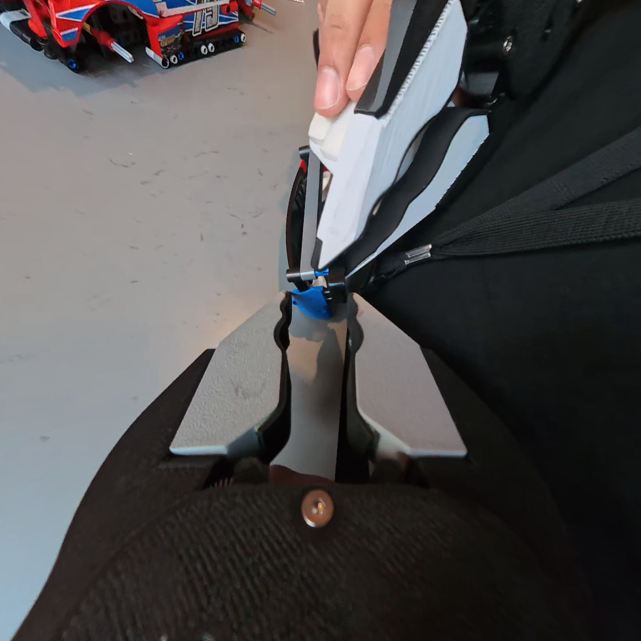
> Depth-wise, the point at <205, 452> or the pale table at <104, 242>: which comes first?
The point at <205, 452>
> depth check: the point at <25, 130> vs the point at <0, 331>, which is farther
The point at <25, 130>
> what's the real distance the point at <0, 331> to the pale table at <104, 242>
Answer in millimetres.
64 mm
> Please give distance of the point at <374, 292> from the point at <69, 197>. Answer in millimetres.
191 mm
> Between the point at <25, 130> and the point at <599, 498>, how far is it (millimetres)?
327 mm
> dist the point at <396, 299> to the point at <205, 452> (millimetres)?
123 mm
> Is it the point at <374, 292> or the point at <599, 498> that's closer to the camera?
The point at <599, 498>
